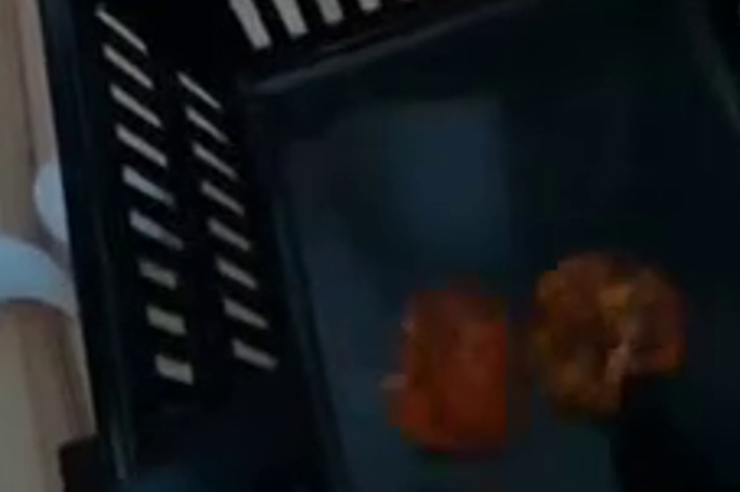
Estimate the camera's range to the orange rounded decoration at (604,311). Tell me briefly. It's about 16.2cm away.
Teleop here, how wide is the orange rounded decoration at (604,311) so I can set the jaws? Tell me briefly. I'd say 2.3cm.
